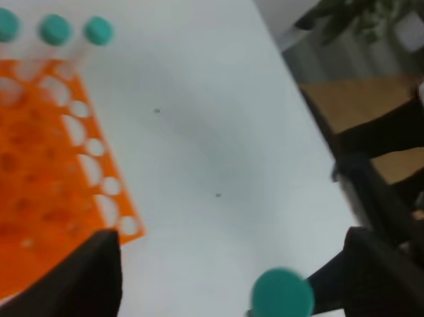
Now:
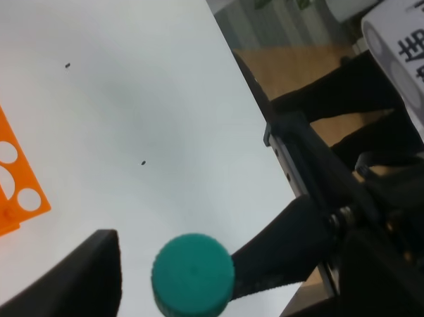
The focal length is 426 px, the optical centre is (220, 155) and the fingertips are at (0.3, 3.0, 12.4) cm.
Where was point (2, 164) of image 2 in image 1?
[109, 195]
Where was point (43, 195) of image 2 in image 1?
[140, 222]
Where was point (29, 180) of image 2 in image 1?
[130, 210]
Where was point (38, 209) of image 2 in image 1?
[136, 234]
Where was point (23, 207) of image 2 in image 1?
[124, 232]
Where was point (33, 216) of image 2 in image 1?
[132, 239]
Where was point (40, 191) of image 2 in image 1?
[138, 218]
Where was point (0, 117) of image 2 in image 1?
[108, 156]
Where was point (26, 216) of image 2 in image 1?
[126, 240]
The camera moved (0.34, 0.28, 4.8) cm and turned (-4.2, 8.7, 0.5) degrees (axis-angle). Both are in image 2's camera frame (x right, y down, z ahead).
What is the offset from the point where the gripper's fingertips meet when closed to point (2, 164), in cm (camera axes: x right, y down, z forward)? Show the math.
Same point in image 1: (109, 195)
Lens distortion: small
With the camera's turn undone = (109, 195) rotated by (4.2, -8.7, -0.5) degrees = (37, 166)
Parallax in x = 37 - 2 = 35 px
Pixels from centre = 37 - 220 = -183 px
Depth = (focal length · move right - pixels from centre · move ahead) / parallax = (426 · 0.34 - (-183) · 4.8) / 35 = (144.84 - (-878.4)) / 35 = 1023.24 / 35 = 29.2 cm
Right of the camera ≈ -14.8 cm
Down from the camera ≈ 0.6 cm
From the fingertips = (right, down, depth) - fingertips = (-14.8, 0.6, 29.2) - (0.3, 3.0, 12.4) = (-15.1, -2.4, 16.8) cm
Between the fingers? no
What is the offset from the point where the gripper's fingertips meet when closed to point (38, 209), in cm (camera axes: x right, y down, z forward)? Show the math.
Same point in image 1: (136, 234)
Lens distortion: small
With the camera's turn undone = (136, 234) rotated by (4.2, -8.7, -0.5) degrees = (68, 206)
Parallax in x = 68 - 38 = 30 px
Pixels from centre = 68 - 220 = -152 px
Depth = (focal length · move right - pixels from centre · move ahead) / parallax = (426 · 0.34 - (-152) · 4.8) / 30 = (144.84 - (-729.6)) / 30 = 874.44 / 30 = 29.1 cm
Right of the camera ≈ -12.3 cm
Down from the camera ≈ 3.7 cm
From the fingertips = (right, down, depth) - fingertips = (-12.3, 3.7, 29.1) - (0.3, 3.0, 12.4) = (-12.6, 0.7, 16.7) cm
Between the fingers? no
